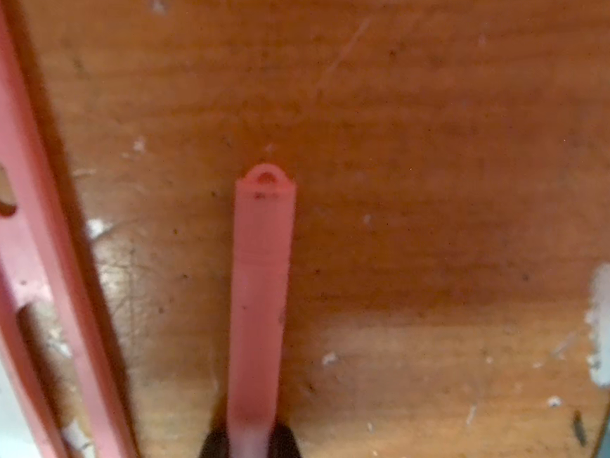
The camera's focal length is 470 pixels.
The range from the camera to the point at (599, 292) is 3.5 inches.
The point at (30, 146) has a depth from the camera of 2.5 inches.
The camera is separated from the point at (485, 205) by 3.1 inches.
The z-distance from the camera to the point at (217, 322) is 3.3 inches.
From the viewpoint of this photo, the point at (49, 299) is 3.0 inches away.
